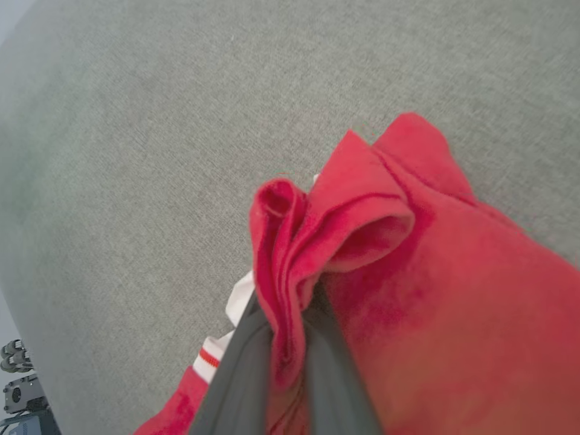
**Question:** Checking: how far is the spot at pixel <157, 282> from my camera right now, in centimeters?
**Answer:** 16.7 centimeters.

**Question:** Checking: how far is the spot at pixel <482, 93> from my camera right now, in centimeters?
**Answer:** 13.8 centimeters.

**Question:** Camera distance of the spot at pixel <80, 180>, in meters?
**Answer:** 0.207 meters.

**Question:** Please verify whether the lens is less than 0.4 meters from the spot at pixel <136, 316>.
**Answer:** Yes.

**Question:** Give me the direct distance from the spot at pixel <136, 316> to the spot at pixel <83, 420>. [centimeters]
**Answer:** 7.8 centimeters.

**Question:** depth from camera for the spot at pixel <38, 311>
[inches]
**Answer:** 8.2 inches.

